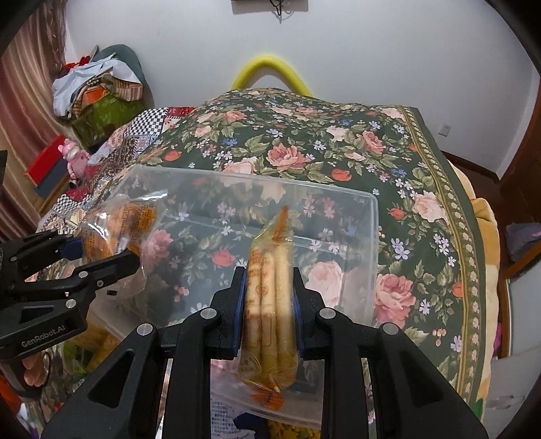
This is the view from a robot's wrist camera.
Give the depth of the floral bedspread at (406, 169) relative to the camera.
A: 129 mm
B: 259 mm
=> B
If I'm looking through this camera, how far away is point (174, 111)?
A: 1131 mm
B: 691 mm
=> B
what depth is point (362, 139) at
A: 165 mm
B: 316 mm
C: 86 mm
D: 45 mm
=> B
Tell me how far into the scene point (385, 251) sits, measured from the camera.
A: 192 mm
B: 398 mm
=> A
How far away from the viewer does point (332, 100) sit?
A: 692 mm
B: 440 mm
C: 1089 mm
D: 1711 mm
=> C
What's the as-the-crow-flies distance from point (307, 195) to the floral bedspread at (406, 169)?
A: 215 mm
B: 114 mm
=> A
